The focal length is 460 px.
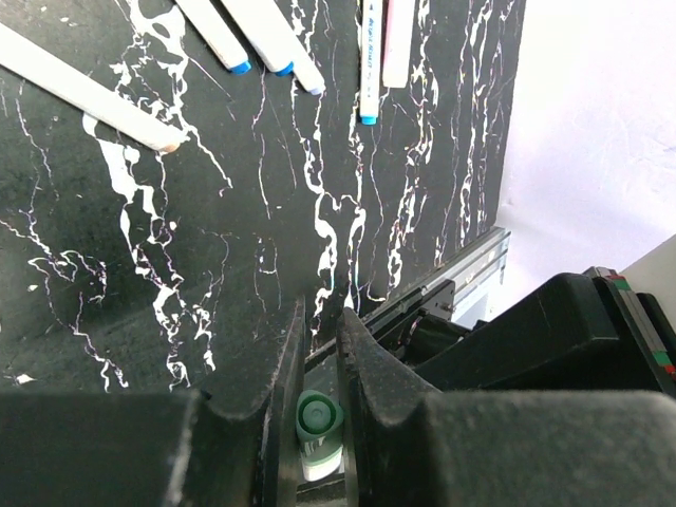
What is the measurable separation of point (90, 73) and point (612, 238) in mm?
633

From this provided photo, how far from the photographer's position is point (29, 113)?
0.176 metres

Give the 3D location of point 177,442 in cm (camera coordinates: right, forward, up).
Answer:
(-1.2, 3.5, -1.5)

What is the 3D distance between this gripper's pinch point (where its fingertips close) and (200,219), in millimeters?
133

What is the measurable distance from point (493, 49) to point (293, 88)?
0.325 metres

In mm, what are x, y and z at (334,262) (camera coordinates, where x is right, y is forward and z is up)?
(-3, 368, -7)

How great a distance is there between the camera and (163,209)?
0.234 metres

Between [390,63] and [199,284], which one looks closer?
[199,284]

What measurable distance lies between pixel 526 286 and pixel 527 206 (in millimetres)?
129

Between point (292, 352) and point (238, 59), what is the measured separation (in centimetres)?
18.7

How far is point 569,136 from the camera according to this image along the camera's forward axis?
0.601 metres

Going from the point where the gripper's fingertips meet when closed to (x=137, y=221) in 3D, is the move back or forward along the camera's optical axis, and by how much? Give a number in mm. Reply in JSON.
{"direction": "forward", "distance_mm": 76}

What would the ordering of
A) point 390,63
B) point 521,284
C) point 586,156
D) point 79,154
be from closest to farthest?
point 79,154 < point 390,63 < point 586,156 < point 521,284

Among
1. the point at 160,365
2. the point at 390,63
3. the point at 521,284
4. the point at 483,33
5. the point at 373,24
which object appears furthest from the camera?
the point at 521,284

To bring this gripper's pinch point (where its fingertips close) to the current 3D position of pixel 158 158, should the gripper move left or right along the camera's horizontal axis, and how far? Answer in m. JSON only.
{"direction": "left", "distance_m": 0.083}

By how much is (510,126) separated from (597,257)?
0.216 m

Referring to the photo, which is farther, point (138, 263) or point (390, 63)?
point (390, 63)

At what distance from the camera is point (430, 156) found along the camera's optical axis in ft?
1.482

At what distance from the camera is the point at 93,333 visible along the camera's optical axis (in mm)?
220

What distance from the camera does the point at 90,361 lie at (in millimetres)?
223

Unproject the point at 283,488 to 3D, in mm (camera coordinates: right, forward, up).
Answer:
(-10, 81, -42)

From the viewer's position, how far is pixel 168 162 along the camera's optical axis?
0.230m

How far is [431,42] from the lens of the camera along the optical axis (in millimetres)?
400

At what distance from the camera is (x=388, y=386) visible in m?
0.083

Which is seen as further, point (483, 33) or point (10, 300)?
point (483, 33)

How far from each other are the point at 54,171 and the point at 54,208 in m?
0.016

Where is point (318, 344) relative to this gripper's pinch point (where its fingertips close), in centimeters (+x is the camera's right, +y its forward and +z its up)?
(-1.1, 23.0, -5.6)
